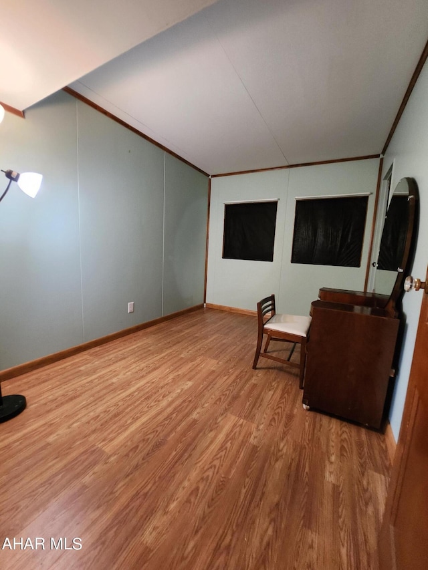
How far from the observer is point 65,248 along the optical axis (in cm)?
217

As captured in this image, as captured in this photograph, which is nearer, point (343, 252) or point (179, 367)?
point (179, 367)

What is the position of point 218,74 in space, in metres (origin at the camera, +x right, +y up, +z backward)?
(0.03, 1.64, -1.78)

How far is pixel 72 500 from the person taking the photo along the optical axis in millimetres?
1014

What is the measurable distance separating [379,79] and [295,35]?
804 mm

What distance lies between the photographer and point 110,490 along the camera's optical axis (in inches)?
41.9

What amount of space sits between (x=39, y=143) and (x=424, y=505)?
2.91m

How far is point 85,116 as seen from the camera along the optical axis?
2188 millimetres

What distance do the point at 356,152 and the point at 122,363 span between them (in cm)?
376

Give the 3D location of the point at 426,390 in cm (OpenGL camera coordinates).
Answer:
(57, -28, -62)

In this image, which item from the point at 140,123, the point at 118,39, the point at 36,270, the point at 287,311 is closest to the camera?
the point at 118,39

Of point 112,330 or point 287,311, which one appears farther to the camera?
point 287,311

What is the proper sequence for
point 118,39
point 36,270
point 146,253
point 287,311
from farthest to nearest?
1. point 287,311
2. point 146,253
3. point 36,270
4. point 118,39

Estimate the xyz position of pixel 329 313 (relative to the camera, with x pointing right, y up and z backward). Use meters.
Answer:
(0.78, -0.19, -1.54)

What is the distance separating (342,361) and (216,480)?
104 centimetres

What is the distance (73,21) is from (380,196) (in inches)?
133

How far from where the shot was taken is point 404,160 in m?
1.86

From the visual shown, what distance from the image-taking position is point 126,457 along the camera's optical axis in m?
1.23

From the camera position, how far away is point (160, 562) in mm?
826

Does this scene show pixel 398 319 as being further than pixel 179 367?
No

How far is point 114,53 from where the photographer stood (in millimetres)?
1342

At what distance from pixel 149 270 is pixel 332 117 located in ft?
8.76

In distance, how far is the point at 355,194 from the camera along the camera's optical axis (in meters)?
3.15
